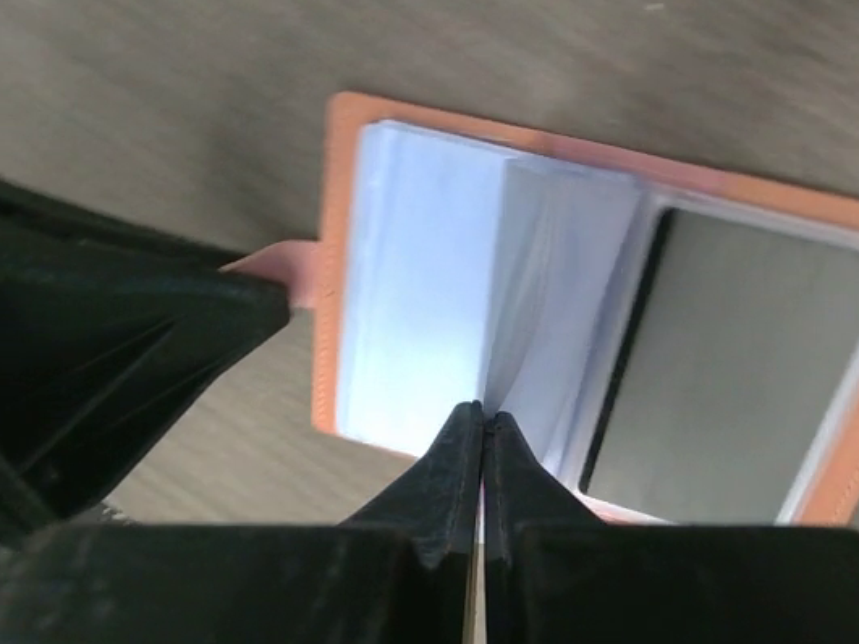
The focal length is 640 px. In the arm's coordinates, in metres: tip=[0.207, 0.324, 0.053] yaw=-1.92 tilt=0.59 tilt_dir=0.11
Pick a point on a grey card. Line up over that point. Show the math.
Grey card: pixel (733, 379)
Spot straight below the gripper: (505, 388)
Error right in the picture ~ 0.058 m
Error up in the picture ~ 0.002 m
Picture right, in the arm's axes = (cos(yaw), sin(yaw)) = (cos(-1.92), sin(-1.92)) = (-0.342, -0.940)
Picture up, in the arm's axes = (-sin(yaw), cos(yaw)) = (0.940, -0.342)
Move = error right * picture right + error up * picture up = 0.058 * (-0.342, -0.940) + 0.002 * (0.940, -0.342) = (-0.018, -0.055) m
Goal = tip + move = (0.207, 0.324) + (-0.018, -0.055) = (0.189, 0.269) m
Distance to move = sqrt((-0.018)**2 + (-0.055)**2) = 0.058 m
Lined up before moving (within 0.02 m)? 0.058 >= 0.02, so no
